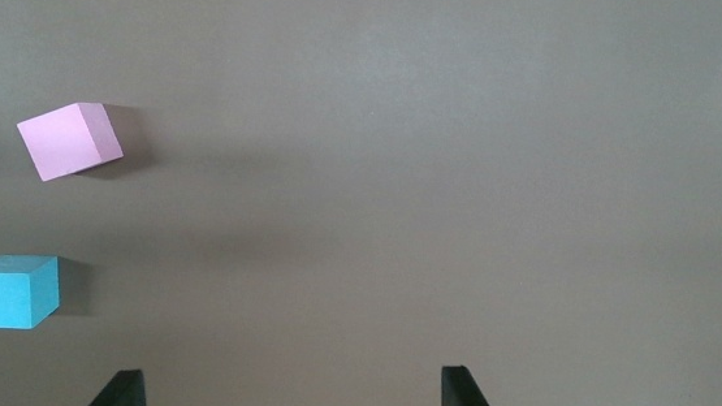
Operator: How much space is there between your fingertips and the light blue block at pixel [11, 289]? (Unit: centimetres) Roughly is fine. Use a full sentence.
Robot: The light blue block at pixel [11, 289] is located 45cm from the end effector's fingertips.
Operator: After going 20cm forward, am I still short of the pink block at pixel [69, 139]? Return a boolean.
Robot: true
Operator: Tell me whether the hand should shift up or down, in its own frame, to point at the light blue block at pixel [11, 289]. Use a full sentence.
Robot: For pointing at the light blue block at pixel [11, 289], the required vertical shift in the tool frame is down.
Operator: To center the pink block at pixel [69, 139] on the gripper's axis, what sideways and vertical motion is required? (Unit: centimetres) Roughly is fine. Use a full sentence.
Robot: To center the pink block at pixel [69, 139] on the tool axis, the gripper moves 23cm left and 7cm up.
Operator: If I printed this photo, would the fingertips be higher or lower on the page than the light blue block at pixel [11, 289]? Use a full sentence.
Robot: The fingertips are lower in the photo.
